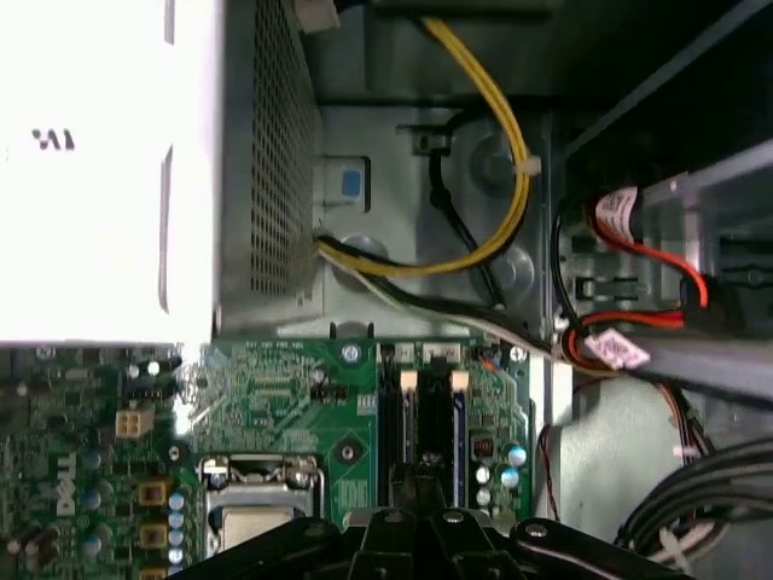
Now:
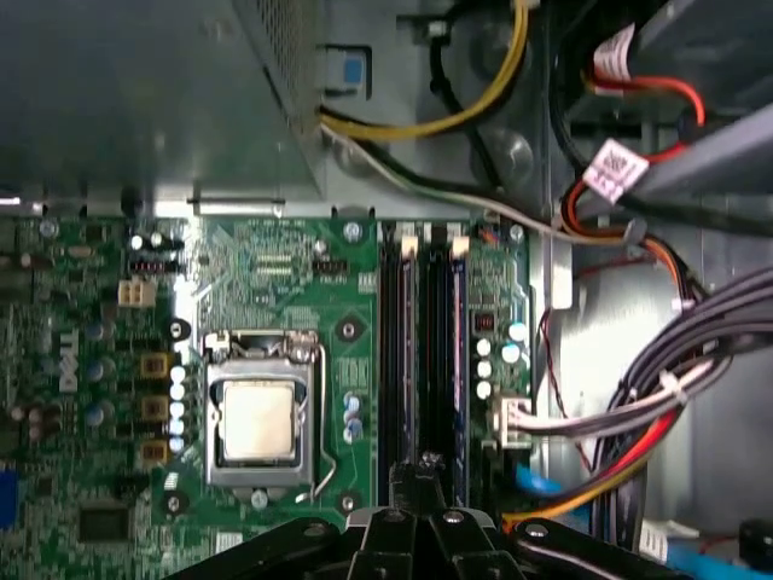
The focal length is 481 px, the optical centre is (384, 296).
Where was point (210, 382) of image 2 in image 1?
[209, 509]
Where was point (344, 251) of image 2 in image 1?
[343, 374]
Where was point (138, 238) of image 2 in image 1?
[135, 367]
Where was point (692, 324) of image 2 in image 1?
[692, 485]
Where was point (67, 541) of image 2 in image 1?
out of view
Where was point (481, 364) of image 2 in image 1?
[480, 493]
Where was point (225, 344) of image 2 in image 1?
[223, 470]
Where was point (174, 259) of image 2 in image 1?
[172, 380]
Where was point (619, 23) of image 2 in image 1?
[620, 184]
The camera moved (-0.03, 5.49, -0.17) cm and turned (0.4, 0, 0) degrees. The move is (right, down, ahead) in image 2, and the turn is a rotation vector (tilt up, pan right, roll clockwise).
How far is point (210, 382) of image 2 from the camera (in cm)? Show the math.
In image 1: (209, 509)
Lens distortion: small
Without the rotation = (209, 509) rotated by (-0.4, 0, 0) degrees = (208, 513)
Shift in y = 513 - 382 = 131 px
Pixels from centre = 513 - 296 = 217 px
Depth = (focal length * move down - pixels from centre * move ahead) / shift = (481 * 5.49 - 217 * (-0.17)) / 131 = (2640.69 - (-36.89)) / 131 = 2677.58 / 131 = 20.4 cm
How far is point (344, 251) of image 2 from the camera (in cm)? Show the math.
In image 1: (343, 374)
Lens distortion: small
Without the rotation = (343, 374) rotated by (-0.4, 0, 0) degrees = (343, 377)
Shift in y = 377 - 251 = 126 px
Pixels from centre = 377 - 296 = 81 px
Depth = (focal length * move down - pixels from centre * move ahead) / shift = (481 * 5.49 - 81 * (-0.17)) / 126 = (2640.69 - (-13.77)) / 126 = 2654.46 / 126 = 21.1 cm
